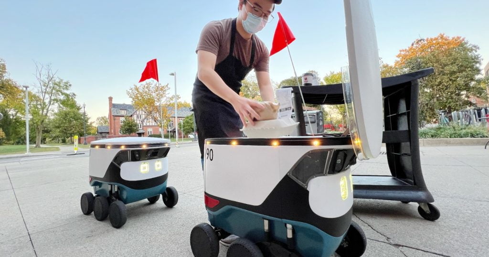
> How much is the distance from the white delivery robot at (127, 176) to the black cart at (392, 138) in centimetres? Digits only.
166
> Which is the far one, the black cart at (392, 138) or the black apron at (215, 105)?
black cart
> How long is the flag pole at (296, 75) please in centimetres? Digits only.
57
